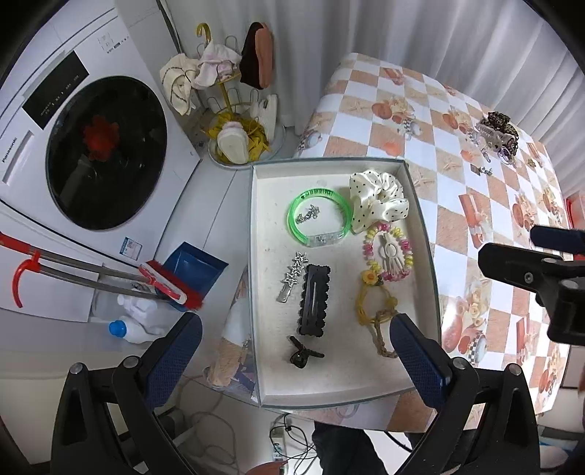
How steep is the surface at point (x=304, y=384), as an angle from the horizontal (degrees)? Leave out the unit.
3
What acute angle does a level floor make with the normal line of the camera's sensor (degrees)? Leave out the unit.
70
